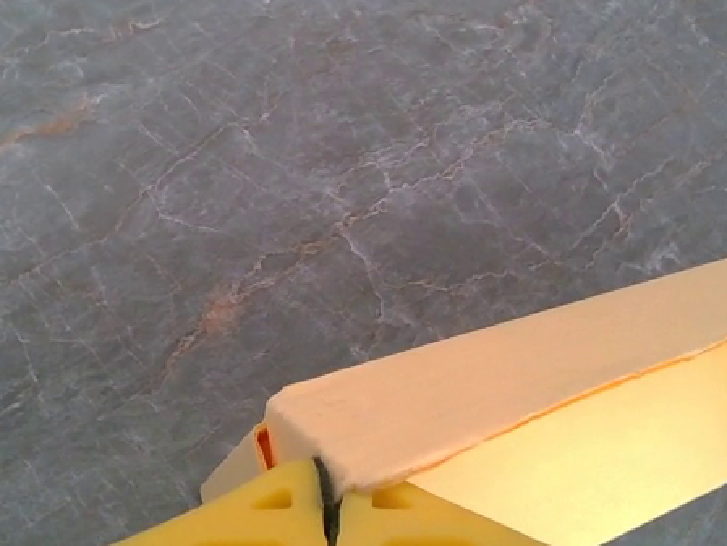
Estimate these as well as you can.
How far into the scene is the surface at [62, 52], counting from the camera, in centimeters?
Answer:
25.5 centimeters.
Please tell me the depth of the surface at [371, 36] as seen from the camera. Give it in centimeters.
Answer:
31.6 centimeters.
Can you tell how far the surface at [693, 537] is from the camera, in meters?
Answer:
0.244 meters.
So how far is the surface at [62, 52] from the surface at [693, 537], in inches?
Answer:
12.3 inches.
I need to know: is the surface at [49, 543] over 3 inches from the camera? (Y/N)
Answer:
Y.
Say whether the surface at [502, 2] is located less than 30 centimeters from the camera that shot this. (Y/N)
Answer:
N.
